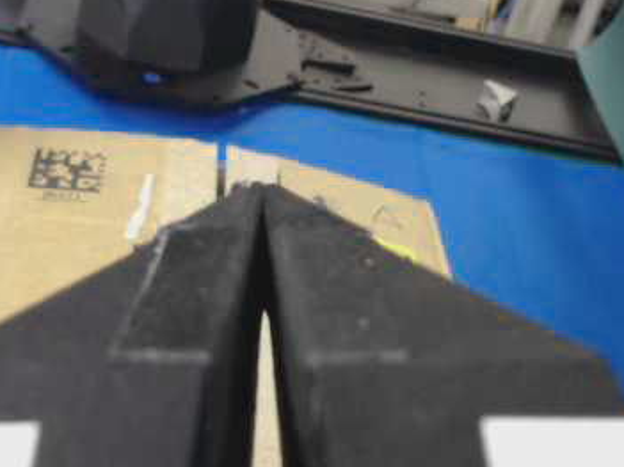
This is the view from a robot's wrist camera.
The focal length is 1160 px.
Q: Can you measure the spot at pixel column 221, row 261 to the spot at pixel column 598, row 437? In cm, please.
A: 4.2 centimetres
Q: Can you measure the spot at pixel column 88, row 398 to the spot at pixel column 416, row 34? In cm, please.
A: 90.0 centimetres
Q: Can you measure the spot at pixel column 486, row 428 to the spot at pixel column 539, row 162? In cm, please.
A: 76.9 centimetres
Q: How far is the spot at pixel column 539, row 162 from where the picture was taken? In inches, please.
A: 33.0 inches
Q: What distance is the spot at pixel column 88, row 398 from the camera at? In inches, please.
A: 3.5 inches
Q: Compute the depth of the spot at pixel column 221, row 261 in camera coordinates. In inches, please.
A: 4.4 inches
